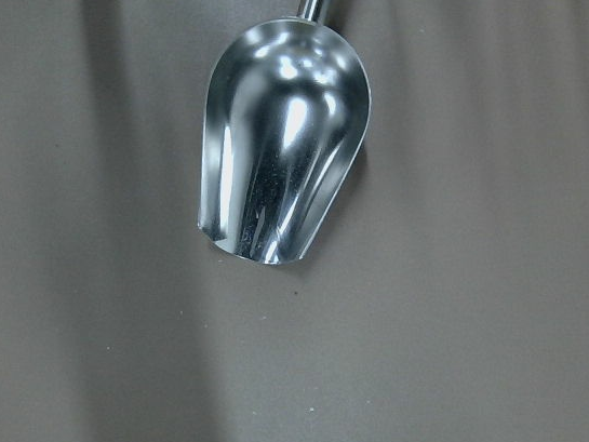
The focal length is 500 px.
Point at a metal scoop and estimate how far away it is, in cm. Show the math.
Location: (282, 144)
Endpoints: (204, 113), (363, 137)
Apparent size = √((363 − 204)² + (137 − 113)²) = 161 px
Actual size ≈ 9.5 cm
Depth = focal length × actual size ÷ apparent size = 500 × 9.5 ÷ 161 = 29.5 cm
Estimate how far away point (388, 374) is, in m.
0.336
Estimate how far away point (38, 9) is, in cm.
32.7
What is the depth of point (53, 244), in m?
0.331
